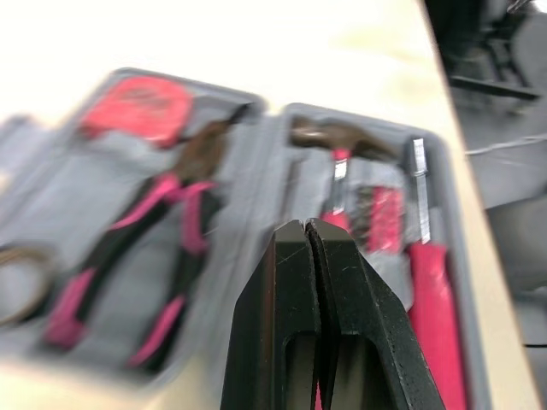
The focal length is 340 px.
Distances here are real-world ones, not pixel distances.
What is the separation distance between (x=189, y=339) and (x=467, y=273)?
0.474ft

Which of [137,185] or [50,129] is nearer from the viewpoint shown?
[137,185]

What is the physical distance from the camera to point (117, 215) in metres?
0.183

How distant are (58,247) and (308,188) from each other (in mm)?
137

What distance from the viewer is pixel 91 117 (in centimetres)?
21.5

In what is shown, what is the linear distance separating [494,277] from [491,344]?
4.1 centimetres

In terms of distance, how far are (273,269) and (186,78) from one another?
24.8 centimetres

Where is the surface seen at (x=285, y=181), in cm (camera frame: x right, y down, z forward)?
(0.7, -1.4, 20.3)

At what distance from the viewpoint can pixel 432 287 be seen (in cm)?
17.0

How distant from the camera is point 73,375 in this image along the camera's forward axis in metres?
0.135

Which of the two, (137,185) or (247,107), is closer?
(137,185)

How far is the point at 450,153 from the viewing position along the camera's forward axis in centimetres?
25.0

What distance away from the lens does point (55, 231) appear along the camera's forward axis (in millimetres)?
174

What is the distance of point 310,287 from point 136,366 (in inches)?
4.32

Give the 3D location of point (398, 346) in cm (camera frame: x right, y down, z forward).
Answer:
(2.1, 2.4, 5.7)

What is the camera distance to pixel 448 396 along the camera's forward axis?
0.141m

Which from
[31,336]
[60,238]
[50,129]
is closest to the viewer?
[31,336]

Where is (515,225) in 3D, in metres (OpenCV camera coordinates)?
(0.246, 0.022, 0.341)

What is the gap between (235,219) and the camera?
0.184 m

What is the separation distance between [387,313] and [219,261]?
0.116 m

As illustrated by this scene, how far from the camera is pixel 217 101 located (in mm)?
244

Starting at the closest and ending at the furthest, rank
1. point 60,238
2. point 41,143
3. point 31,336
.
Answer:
point 31,336, point 60,238, point 41,143

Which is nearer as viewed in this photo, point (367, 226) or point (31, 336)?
point (31, 336)
